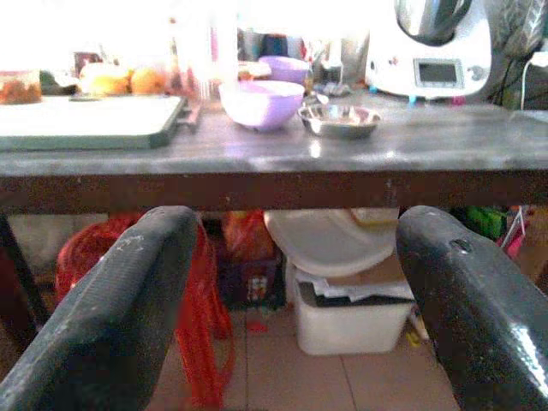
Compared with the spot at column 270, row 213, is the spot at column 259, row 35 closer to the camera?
Yes
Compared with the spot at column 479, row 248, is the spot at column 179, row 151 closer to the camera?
No
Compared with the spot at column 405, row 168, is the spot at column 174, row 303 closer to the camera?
Yes
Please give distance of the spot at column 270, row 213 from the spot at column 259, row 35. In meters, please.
Approximately 0.537 metres
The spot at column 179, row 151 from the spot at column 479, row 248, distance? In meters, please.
Approximately 0.460 metres
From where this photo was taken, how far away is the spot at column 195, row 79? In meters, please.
Approximately 0.711 metres
